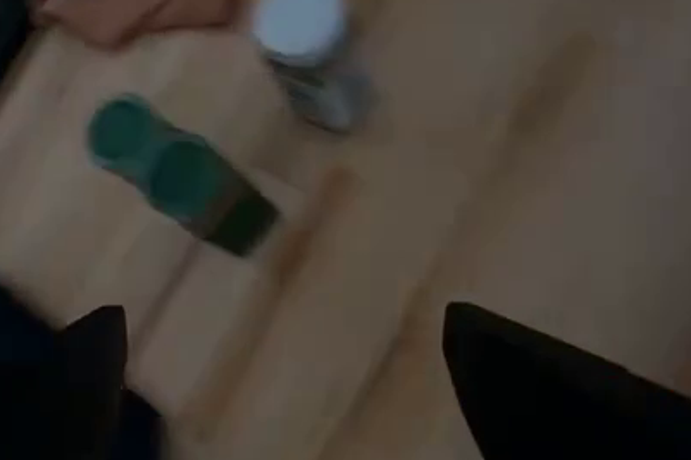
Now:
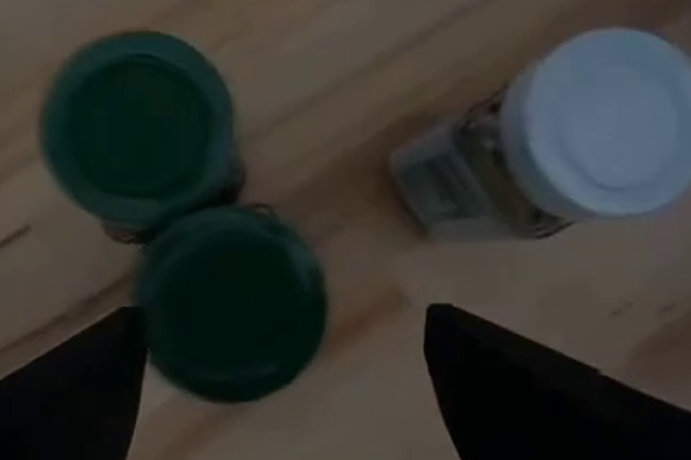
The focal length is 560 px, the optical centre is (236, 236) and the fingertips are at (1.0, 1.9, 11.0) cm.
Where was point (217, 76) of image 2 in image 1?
[147, 102]
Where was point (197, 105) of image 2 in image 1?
[135, 113]
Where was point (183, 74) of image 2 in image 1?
[126, 103]
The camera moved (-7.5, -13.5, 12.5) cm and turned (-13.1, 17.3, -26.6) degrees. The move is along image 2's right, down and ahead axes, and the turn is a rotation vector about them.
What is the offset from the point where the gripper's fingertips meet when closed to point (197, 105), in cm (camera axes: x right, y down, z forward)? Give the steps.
Match in image 1: (135, 113)
Lens distortion: small
Corrected for the turn = (135, 113) rotated by (13.1, -17.3, 26.6) degrees = (47, -130)
Disparity in y = -130 - 105 = -235 px
Pixels from centre = -130 - 236 = -366 px
Depth = (focal length × move down - pixels from centre × move ahead) / disparity = (560 × (-13.5) - (-366) × 12.5) / (-235) = (-7560 - (-4575)) / (-235) = -2985 / (-235) = 12.7 cm
Right of the camera = (x - centre x) × depth / focal length = (197 - 236) × 12.7 / 560 = -0.9 cm
Down from the camera = (y - centre y) × depth / focal length = (105 - 236) × 12.7 / 560 = -3.0 cm
Offset = (right, down, depth) - fingertips = (-0.9, -3.0, 12.7) - (1.0, 1.9, 11.0) = (-1.9, -4.9, 1.7) cm
Between the fingers? no
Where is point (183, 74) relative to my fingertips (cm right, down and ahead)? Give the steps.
Match in image 1: (126, 103)
Lens distortion: small
Corrected for the turn = (126, 103) rotated by (13.1, -17.3, 26.6) degrees = (41, -148)
Disparity in y = -148 - 74 = -222 px
Pixels from centre = -148 - 236 = -384 px
Depth = (focal length × move down - pixels from centre × move ahead) / disparity = (560 × (-13.5) - (-384) × 12.5) / (-222) = (-7560 - (-4800)) / (-222) = -2760 / (-222) = 12.4 cm
Right of the camera = (x - centre x) × depth / focal length = (183 - 236) × 12.4 / 560 = -1.2 cm
Down from the camera = (y - centre y) × depth / focal length = (74 - 236) × 12.4 / 560 = -3.6 cm
Offset = (right, down, depth) - fingertips = (-1.2, -3.6, 12.4) - (1.0, 1.9, 11.0) = (-2.2, -5.5, 1.4) cm
Between the fingers? no
